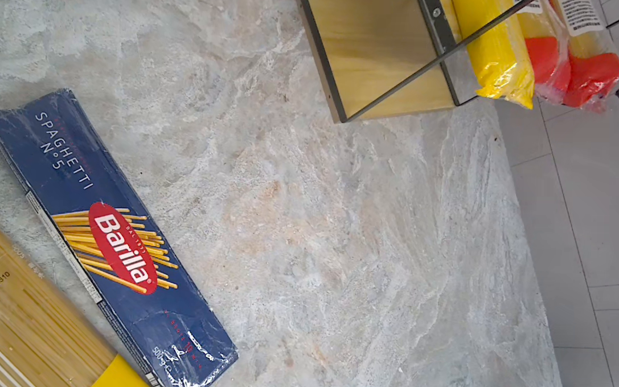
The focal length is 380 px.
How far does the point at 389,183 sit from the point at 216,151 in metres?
0.28

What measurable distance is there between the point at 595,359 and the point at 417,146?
1.603 feet

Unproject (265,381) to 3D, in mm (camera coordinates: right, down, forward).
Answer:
(-47, 180, 383)

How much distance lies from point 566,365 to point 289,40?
749 mm

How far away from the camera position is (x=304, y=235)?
464 mm

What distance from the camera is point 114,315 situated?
28.3 centimetres

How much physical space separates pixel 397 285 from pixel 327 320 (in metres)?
0.13

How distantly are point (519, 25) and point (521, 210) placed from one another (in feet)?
1.82

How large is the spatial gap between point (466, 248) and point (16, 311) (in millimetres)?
619

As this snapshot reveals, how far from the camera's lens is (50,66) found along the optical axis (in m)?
0.32

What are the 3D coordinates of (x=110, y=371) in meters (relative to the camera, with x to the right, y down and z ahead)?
(-0.156, 0.131, 0.275)

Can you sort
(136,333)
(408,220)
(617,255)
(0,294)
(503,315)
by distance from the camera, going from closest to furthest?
(0,294)
(136,333)
(408,220)
(503,315)
(617,255)

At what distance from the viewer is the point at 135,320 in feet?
0.95

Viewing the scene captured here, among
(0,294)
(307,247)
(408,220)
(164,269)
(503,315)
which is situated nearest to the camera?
(0,294)

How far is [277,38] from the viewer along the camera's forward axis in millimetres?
521

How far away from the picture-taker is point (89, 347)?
0.886 ft

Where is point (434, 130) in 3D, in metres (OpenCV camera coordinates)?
(0.205, -0.098, 0.695)

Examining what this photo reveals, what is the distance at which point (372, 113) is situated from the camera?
595 millimetres

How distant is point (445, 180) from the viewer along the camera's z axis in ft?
2.21

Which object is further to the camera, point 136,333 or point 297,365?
point 297,365

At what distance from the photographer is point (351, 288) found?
0.49 m

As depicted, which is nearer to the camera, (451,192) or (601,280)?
(451,192)

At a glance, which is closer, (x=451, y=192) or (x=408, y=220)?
(x=408, y=220)
